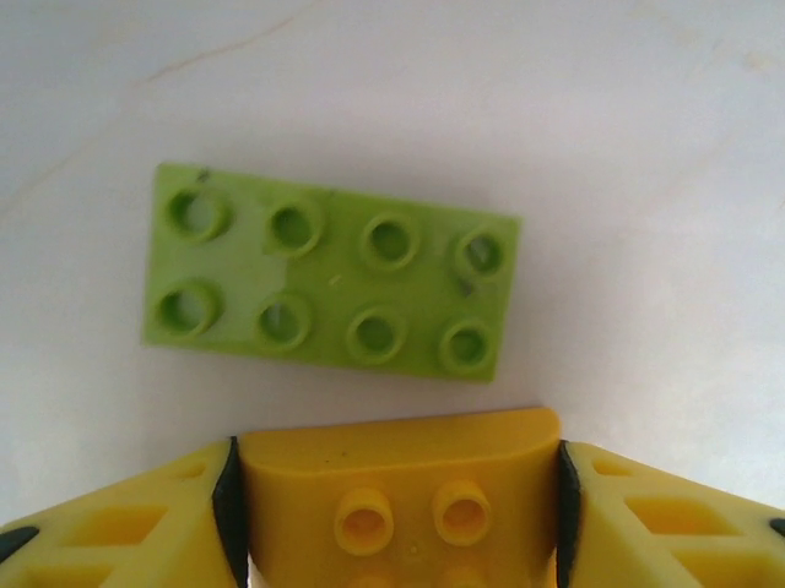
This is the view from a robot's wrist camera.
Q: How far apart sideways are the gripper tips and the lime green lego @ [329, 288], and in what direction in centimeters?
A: left: 1.3
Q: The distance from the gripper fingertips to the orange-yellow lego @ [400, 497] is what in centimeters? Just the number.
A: 1.6
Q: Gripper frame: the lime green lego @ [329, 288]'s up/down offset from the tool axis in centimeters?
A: up: 3.6
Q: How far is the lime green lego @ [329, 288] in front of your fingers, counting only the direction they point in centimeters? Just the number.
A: 0.7
